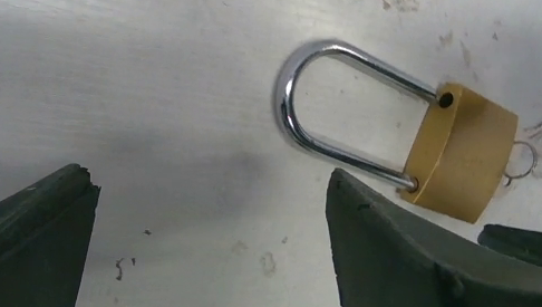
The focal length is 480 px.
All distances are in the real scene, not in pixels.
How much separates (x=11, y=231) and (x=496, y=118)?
21.0 cm

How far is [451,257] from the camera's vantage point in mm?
84

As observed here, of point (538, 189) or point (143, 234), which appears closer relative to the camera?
point (143, 234)

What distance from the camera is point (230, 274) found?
0.197 m

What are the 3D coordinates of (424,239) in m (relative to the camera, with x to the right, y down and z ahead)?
(0.028, 0.016, 0.093)

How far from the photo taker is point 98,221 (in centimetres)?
16.3

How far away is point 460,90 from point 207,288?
13.7 centimetres

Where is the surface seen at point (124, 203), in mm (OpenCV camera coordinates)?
(-51, 17, 166)

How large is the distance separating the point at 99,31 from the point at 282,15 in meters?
0.068

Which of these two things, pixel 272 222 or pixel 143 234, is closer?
pixel 143 234

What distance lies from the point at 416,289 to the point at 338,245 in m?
0.054

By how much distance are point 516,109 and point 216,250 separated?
0.578ft

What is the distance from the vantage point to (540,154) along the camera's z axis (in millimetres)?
283

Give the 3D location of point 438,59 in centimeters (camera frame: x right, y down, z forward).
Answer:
(7.6, -4.3, 22.5)

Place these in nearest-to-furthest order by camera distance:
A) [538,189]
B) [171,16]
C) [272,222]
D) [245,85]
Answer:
[171,16]
[245,85]
[272,222]
[538,189]

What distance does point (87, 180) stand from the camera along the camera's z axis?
0.454 ft

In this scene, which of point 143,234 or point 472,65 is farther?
point 472,65

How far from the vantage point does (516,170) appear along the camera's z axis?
0.276 meters

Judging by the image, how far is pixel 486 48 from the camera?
239mm

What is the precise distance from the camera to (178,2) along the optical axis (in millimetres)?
157

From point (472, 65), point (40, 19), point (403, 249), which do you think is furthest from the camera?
point (472, 65)

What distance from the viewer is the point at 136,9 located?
0.493ft

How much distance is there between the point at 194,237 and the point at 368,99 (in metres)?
0.093
